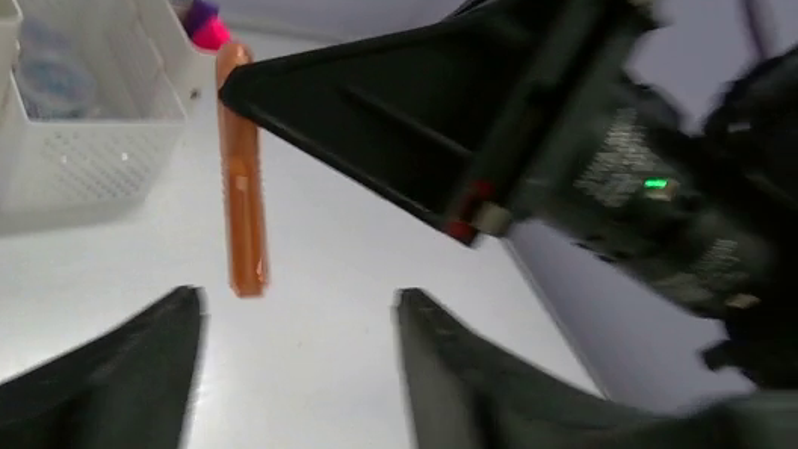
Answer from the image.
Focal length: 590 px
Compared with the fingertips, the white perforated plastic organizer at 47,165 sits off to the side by 18.3 cm left.
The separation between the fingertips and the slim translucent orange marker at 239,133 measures 7.1 cm.
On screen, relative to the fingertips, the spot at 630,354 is lower.
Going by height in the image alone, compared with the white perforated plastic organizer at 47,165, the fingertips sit lower.
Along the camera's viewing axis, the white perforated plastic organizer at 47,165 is 41.2 cm out.
